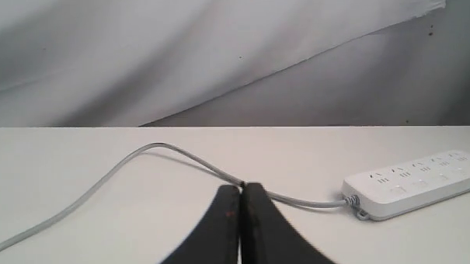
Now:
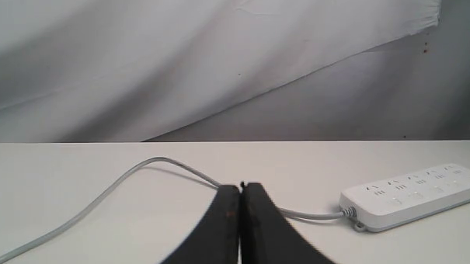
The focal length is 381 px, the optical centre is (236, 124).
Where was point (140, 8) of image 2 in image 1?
out of view
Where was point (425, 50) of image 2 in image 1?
[430, 33]
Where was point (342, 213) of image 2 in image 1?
[344, 201]
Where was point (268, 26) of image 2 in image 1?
[270, 8]
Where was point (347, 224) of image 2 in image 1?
[350, 212]
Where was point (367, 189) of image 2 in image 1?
[371, 176]
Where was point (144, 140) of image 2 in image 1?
[142, 125]
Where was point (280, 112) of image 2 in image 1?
[282, 97]
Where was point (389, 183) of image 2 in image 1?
[393, 170]
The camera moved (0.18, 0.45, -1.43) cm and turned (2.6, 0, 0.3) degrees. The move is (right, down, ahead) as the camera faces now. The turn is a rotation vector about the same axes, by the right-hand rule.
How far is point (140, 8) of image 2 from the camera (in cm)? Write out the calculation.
Same point in image 1: out of view, so can't triangulate
Estimated depth ≈ 83.8 cm
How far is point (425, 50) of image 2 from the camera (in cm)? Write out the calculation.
Same point in image 1: (430, 33)
Lens distortion: small
Corrected for the turn = (430, 33) rotated by (-2.6, 0, -0.3) degrees = (428, 50)
Shift in x = 428 − 425 = 3 px, too small to triangulate
Estimated depth ≈ 102.2 cm
